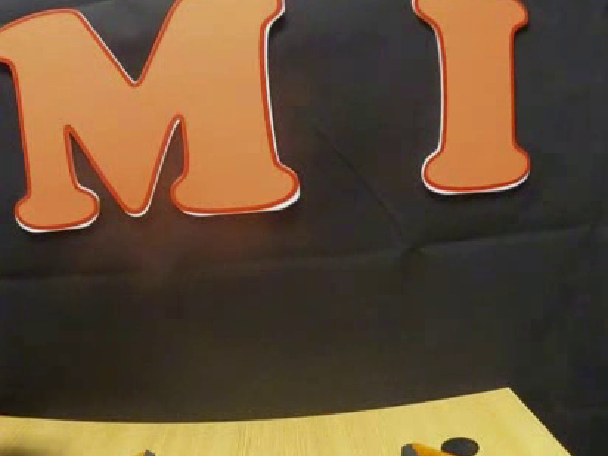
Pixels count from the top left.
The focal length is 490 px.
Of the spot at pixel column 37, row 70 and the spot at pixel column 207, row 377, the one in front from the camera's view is the spot at pixel column 37, row 70.
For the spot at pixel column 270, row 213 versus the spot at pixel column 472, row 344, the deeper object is the spot at pixel column 472, row 344.
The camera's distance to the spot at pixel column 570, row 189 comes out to 24.2 inches.
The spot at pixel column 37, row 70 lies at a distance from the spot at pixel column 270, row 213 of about 13.8 inches.
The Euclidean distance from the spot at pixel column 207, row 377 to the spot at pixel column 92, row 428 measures 8.0 inches.
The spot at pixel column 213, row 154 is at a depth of 20.9 inches.
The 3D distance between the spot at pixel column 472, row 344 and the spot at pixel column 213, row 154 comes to 18.6 inches.
